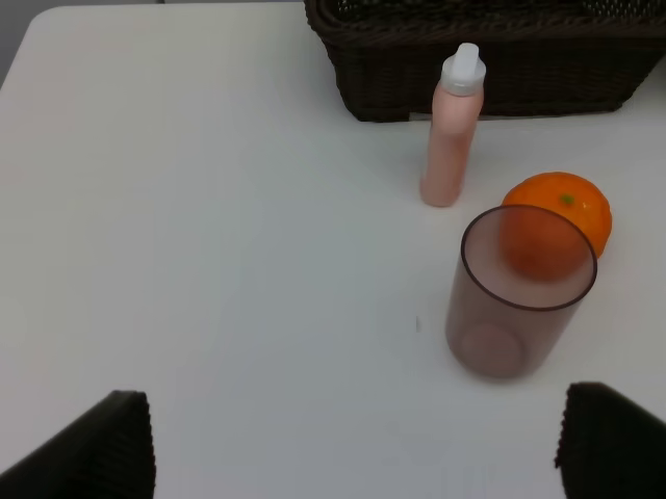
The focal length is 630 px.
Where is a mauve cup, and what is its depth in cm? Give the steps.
Position in the image: (526, 272)
Edge pixels: (504, 377), (539, 208)
Span in pixels = sqrt((539 - 504)^2 + (377 - 208)^2) = 173 px
True span: about 10.4 cm
Depth = focal length * true span / span in pixels = 630 * 10.4 / 173 = 37.9 cm
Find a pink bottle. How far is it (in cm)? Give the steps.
Position in the image: (459, 93)
Edge pixels: (432, 119), (473, 130)
Span in pixels = sqrt((473 - 432)^2 + (130 - 119)^2) = 42 px
True span: about 2.9 cm
Depth = focal length * true span / span in pixels = 630 * 2.9 / 42 = 43.5 cm
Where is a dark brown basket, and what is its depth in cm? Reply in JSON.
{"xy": [560, 57], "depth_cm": 47.8}
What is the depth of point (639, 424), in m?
0.095
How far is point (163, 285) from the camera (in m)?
0.445
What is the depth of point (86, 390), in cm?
40.0
